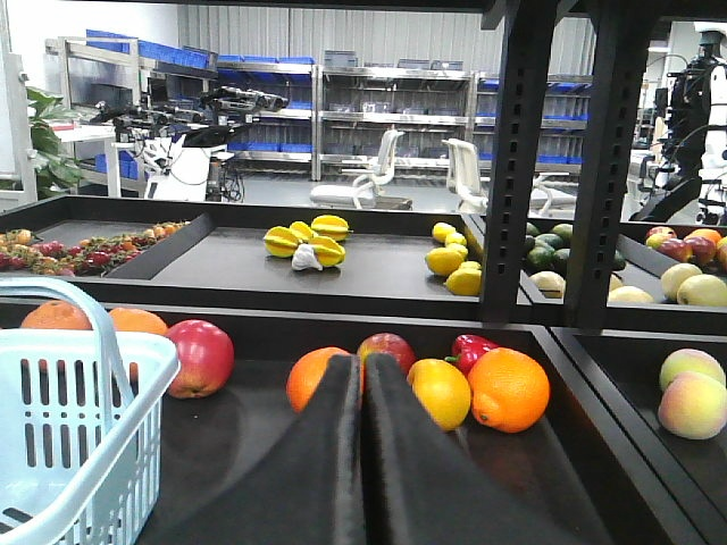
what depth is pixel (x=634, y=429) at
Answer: approx. 57.1 centimetres
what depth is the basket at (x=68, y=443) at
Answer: approx. 54.4 centimetres
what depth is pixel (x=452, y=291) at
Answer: approx. 110.9 centimetres
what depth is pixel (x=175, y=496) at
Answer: approx. 54.4 centimetres
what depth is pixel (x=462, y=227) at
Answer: approx. 149.8 centimetres
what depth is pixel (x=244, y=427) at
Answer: approx. 66.1 centimetres
